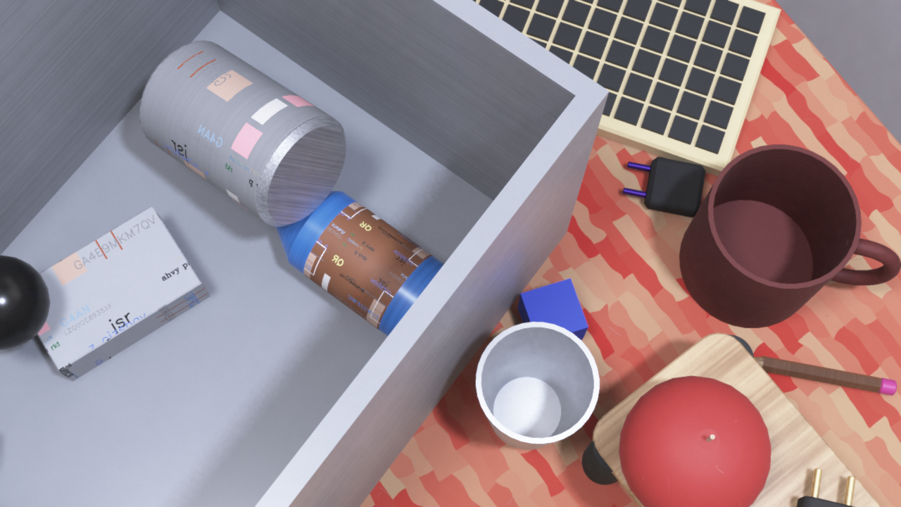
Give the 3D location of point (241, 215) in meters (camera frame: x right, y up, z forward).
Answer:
(-0.139, 0.025, 0.822)

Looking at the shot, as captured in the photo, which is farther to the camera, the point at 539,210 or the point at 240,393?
the point at 240,393

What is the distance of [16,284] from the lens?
0.72 meters

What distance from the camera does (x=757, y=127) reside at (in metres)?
0.85

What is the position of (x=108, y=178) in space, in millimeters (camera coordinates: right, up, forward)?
(-229, 50, 829)

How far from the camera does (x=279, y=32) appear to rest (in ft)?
2.70

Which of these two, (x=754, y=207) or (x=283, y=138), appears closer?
(x=283, y=138)

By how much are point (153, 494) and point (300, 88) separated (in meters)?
0.29

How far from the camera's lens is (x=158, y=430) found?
77.8 cm

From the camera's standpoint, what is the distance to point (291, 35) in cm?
81.3

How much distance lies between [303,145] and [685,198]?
261mm

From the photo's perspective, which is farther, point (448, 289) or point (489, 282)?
point (489, 282)

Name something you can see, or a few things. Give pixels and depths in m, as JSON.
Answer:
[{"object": "mug", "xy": [776, 237], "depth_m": 0.818}, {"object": "can", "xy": [243, 132], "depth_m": 0.710}]

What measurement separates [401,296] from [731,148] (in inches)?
9.84

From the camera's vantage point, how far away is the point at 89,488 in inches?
30.21

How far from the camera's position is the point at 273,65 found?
85.5 cm

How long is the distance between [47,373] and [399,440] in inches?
9.22

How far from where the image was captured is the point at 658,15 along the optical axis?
0.85 m
